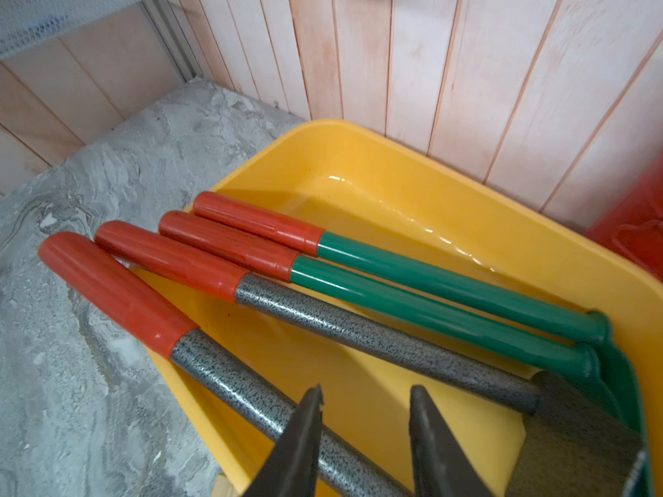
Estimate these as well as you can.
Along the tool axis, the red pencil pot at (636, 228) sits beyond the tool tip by 117 millimetres.
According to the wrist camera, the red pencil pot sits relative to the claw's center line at 11 millimetres up.
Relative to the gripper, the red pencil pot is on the right.
